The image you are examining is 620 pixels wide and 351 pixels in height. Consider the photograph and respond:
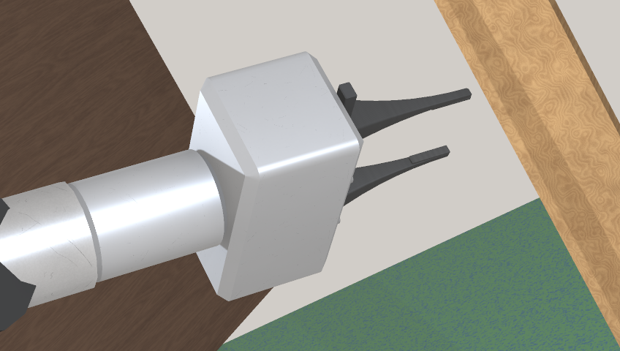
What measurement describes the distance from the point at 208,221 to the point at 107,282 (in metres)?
4.297

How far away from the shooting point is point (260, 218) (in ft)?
2.777

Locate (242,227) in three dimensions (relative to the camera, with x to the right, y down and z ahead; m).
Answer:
(-0.031, 0.024, 0.850)

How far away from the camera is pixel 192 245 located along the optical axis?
0.852 m

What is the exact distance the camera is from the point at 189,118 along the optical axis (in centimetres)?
575.3

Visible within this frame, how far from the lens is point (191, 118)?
575.9cm

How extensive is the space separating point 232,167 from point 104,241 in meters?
0.065

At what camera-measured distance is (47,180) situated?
199.05 inches

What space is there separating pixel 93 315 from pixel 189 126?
920 mm

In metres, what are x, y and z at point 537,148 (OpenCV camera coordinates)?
(0.226, -0.027, 1.868)

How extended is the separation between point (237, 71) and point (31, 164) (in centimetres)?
423.7

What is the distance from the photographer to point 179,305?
534.8 centimetres

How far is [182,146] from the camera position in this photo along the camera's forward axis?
5.662 m

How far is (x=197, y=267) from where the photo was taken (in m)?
5.495

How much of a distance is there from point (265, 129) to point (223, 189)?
0.039m

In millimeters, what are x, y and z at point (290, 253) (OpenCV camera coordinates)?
(-9, 37, 887)

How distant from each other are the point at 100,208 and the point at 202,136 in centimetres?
6.1

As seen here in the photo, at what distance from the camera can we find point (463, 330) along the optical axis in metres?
4.367
